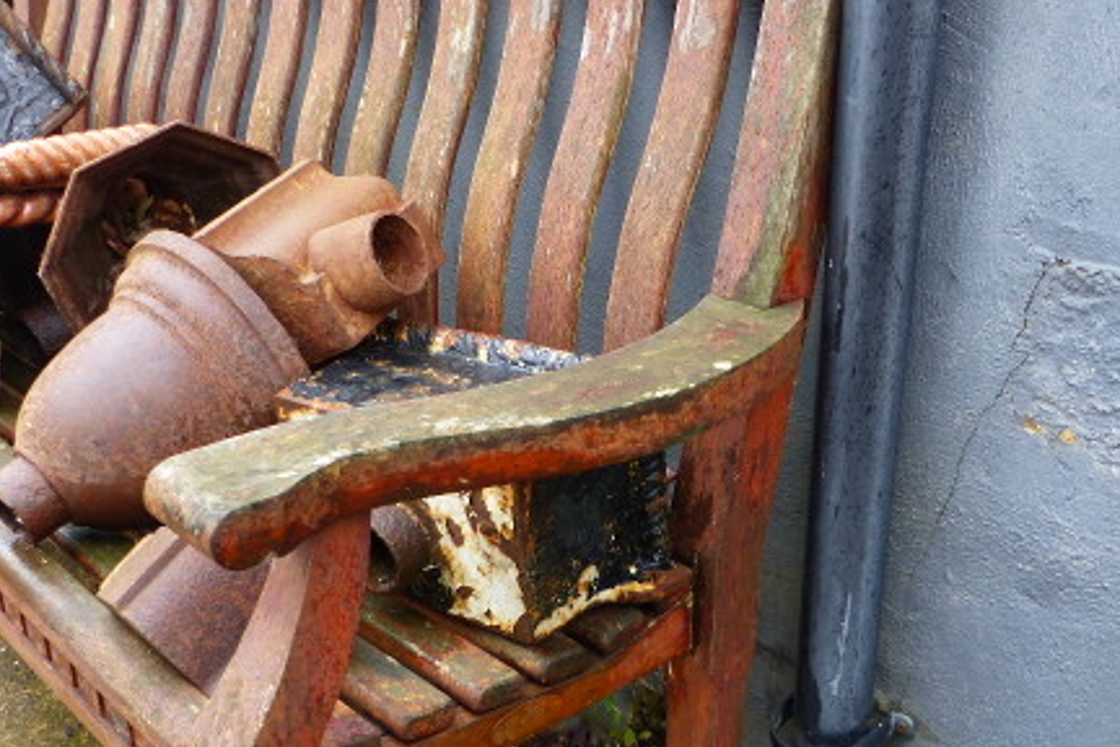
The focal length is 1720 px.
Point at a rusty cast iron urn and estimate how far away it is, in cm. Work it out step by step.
Location: (143, 390)
Opposite edges: (11, 517), (247, 286)
Span in pixels = √((247 − 11)² + (517 − 286)²) = 330 px
Physical span ≈ 29.0 cm
Distance from the camera = focal length × physical span ÷ span in pixels = 1720 × 29.0 ÷ 330 = 151.2 cm
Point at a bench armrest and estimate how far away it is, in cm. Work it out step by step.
Location: (475, 434)
Opposite edges: (159, 517), (797, 346)
Span in pixels = √((797 − 159)² + (517 − 346)²) = 661 px
Physical span ≈ 47.1 cm
Distance from the camera = focal length × physical span ÷ span in pixels = 1720 × 47.1 ÷ 661 = 122.6 cm
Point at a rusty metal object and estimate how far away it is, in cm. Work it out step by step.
Location: (504, 522)
Opposite edges: (338, 361), (644, 600)
Span in pixels = √((644 − 338)² + (600 − 361)²) = 388 px
Physical span ≈ 32.6 cm
Distance from the camera = focal length × physical span ÷ span in pixels = 1720 × 32.6 ÷ 388 = 144.5 cm
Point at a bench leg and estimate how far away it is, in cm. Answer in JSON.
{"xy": [719, 654], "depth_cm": 158.3}
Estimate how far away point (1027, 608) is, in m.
1.51
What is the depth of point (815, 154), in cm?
145.7
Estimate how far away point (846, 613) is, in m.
1.56
